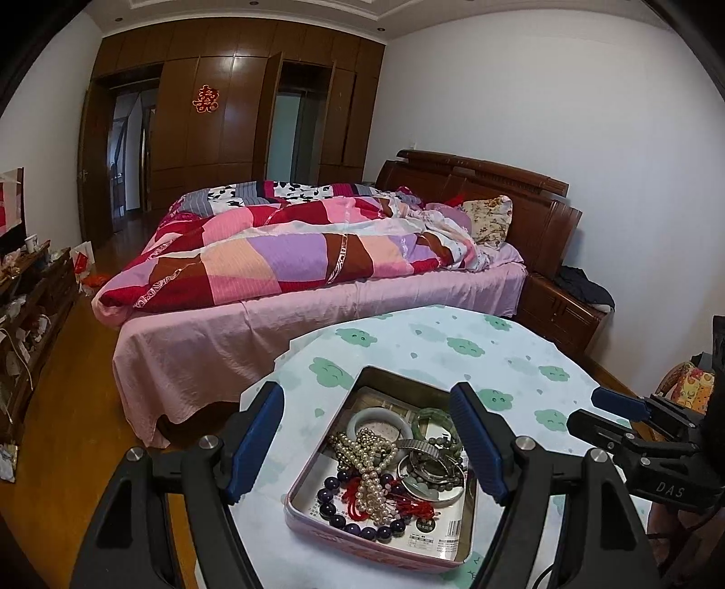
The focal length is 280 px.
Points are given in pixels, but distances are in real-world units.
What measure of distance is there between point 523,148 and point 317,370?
2.144 metres

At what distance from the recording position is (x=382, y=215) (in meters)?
1.423

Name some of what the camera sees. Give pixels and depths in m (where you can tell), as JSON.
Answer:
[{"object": "pale jade bangle", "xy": [379, 416]}, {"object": "counter", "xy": [453, 345], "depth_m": 0.464}, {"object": "green bangle", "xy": [435, 419]}, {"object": "pink tin", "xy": [360, 544], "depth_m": 0.149}]

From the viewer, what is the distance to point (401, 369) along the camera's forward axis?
1.304 ft

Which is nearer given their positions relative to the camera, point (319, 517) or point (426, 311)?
point (319, 517)

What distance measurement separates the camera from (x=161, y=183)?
84.28 inches

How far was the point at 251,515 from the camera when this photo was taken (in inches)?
7.06

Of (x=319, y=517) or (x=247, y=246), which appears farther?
(x=247, y=246)

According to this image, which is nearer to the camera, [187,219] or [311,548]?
[311,548]

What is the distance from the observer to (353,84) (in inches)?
100.57

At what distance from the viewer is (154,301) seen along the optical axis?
613mm

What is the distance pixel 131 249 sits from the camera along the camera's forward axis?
83.42 inches

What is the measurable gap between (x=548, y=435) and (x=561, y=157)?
1.921m

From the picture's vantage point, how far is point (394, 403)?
33.4cm

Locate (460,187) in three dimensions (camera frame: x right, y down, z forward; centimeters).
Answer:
(73.2, -96.9, 192.2)

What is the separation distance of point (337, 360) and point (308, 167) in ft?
10.728

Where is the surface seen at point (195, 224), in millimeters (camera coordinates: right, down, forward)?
(-760, -396, 1041)

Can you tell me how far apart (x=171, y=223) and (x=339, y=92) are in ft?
8.766
